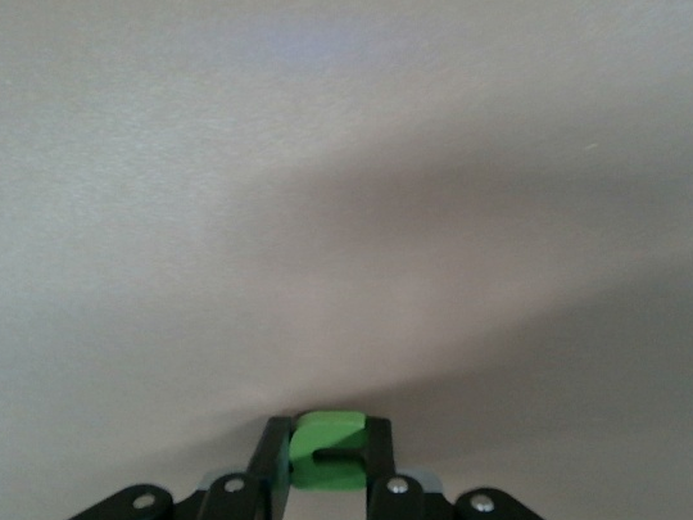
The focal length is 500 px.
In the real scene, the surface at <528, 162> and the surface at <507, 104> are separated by 0.02 meters, point to point.
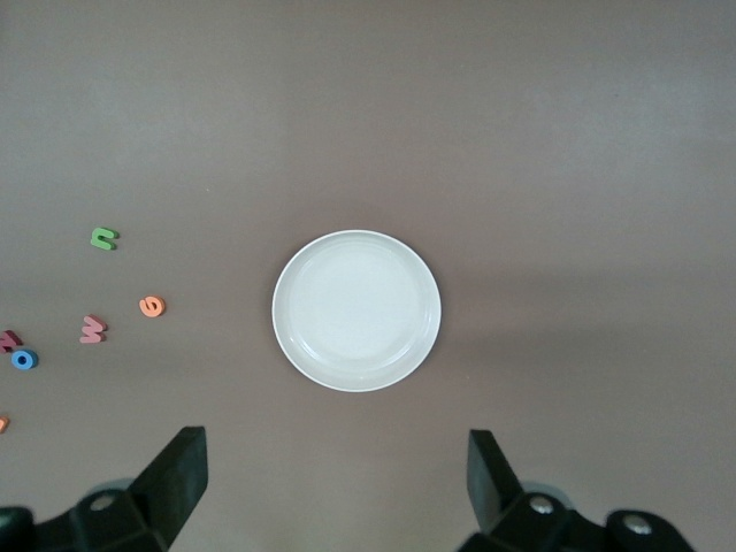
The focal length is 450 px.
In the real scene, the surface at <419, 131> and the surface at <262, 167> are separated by 0.18 meters, point to point.
